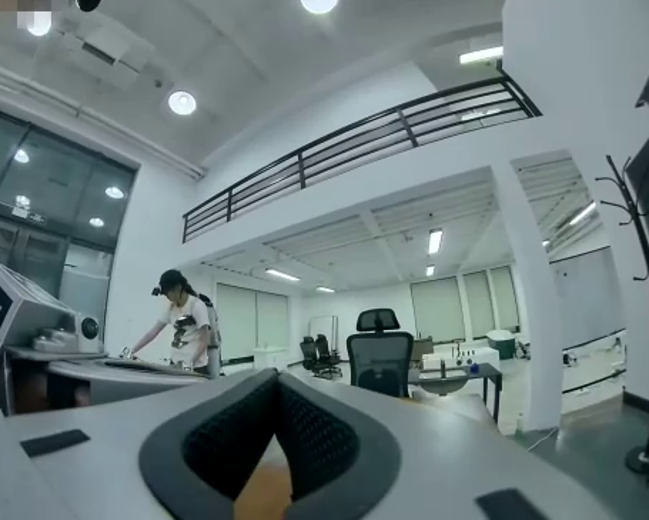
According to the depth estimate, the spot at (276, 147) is 11 ft from the camera.
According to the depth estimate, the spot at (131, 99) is 9 ft from the camera.
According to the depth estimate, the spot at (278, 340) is 22 ft from the camera.
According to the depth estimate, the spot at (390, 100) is 9 ft from the camera.
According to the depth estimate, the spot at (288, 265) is 16 ft from the camera.
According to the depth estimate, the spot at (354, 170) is 8 ft from the camera.
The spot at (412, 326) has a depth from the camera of 19 ft.
